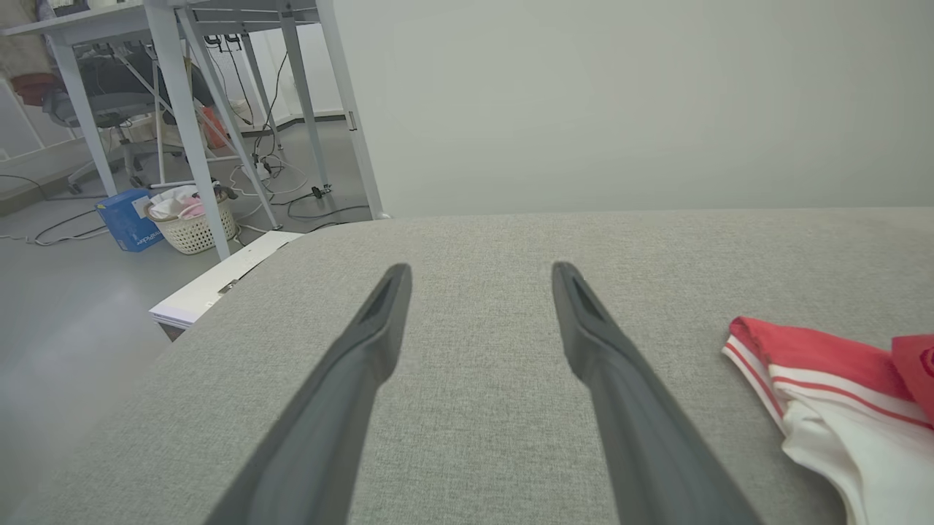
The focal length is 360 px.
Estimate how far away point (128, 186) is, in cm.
204.4
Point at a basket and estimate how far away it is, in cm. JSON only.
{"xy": [186, 232], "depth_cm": 120.6}
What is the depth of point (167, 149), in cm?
214.3
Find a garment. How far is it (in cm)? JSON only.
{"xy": [825, 380], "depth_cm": 18.8}
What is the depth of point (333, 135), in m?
2.65
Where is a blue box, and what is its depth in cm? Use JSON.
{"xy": [134, 230], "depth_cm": 132.1}
